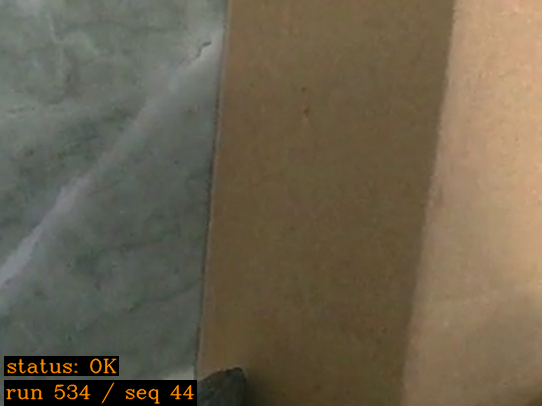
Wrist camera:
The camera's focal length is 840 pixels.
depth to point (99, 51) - 14.9 centimetres
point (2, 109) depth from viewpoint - 14.2 centimetres
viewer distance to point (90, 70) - 14.9 centimetres
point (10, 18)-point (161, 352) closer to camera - Point (10, 18)
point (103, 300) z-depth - 15.6 centimetres
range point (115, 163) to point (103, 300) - 2.4 centimetres
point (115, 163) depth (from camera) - 15.4 centimetres
